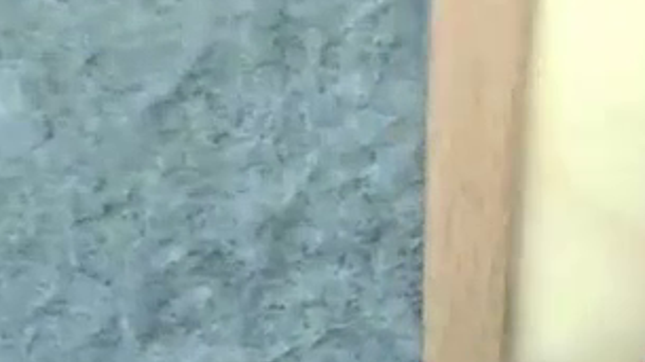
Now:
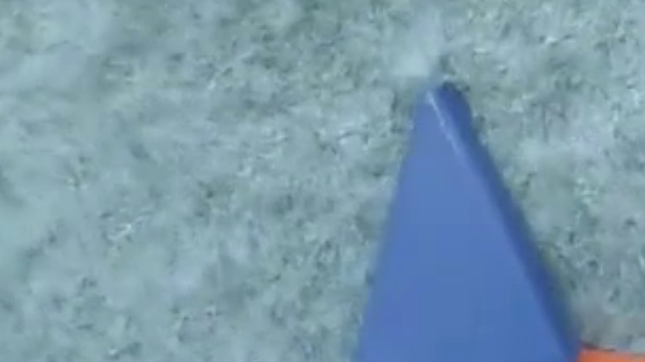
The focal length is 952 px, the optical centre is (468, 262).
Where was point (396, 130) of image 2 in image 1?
out of view
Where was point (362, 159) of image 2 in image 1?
out of view
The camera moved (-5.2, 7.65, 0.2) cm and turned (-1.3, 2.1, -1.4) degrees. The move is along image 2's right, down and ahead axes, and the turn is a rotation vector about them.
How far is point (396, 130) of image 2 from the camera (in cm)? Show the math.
In image 1: out of view, so can't triangulate
Estimated depth ≈ 14.7 cm
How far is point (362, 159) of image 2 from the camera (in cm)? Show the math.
In image 1: out of view, so can't triangulate
Estimated depth ≈ 14.8 cm
